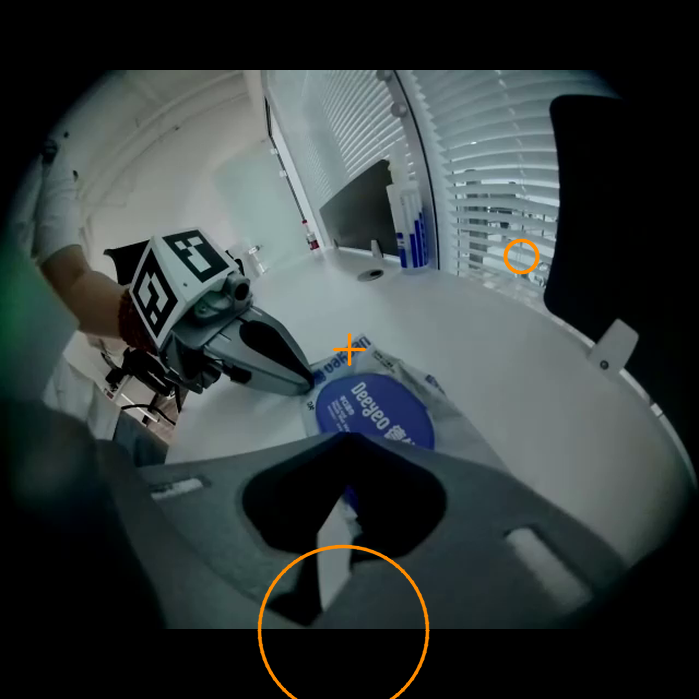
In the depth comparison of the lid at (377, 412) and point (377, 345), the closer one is the lid at (377, 412).
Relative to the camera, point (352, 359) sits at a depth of 18.2 cm.
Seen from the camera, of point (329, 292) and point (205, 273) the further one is point (329, 292).
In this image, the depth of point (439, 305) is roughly 22.6 cm.
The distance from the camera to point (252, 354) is 13.5 cm.
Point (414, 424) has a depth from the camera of 11.1 cm.
